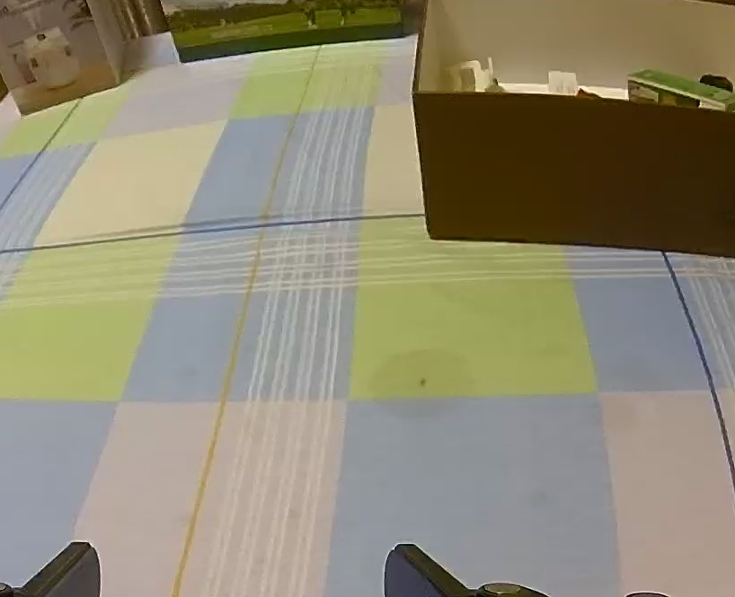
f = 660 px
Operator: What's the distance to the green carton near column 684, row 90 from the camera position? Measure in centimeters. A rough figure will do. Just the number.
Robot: 48
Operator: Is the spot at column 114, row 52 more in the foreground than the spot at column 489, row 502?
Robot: No.
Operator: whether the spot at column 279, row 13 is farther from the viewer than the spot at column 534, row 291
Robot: Yes.
